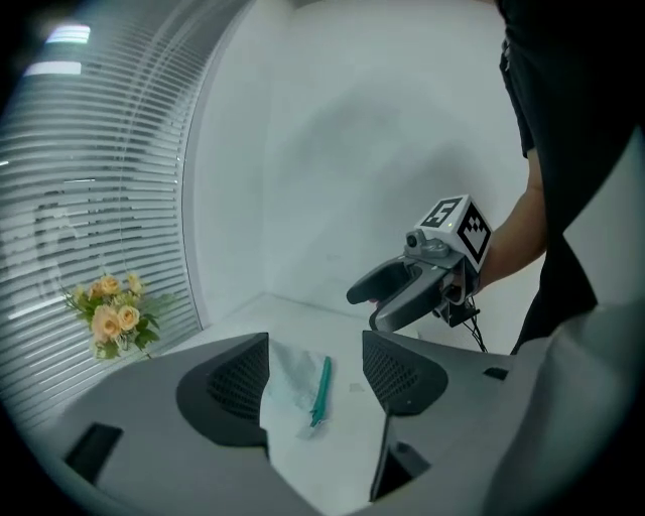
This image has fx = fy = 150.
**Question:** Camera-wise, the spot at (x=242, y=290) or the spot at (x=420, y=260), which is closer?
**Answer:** spot at (x=420, y=260)

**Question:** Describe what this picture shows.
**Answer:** A wide-angle view past a gripper's grey and black jaws shows a white surface with a clear, pouch-like item and a teal strip, a bunch of peach-coloured flowers by window blinds, and a person in dark clothing with a second gripper bearing black-and-white markers.

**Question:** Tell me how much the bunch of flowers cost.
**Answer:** The photo doesn't show what the flowers cost, so I can't tell.

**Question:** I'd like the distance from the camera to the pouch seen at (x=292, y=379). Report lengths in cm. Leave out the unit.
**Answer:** 25.5

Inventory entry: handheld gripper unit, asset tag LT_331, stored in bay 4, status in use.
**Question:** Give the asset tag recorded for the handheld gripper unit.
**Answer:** LT_331

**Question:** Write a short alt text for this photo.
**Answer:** Gripper's view of a white table with a teal strip, flowers by blinds, and a person with another gripper.

